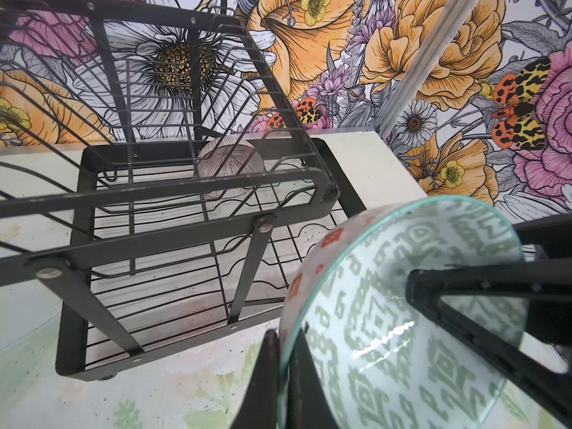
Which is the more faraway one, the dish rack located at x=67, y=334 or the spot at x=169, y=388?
the spot at x=169, y=388
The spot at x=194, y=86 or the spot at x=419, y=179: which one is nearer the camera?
the spot at x=194, y=86
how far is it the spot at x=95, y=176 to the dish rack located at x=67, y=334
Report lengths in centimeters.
about 22.4 centimeters
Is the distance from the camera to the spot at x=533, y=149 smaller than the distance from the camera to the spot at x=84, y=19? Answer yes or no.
no
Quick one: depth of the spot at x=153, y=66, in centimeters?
about 39.7 centimeters
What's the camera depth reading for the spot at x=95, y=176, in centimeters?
about 36.5 centimeters
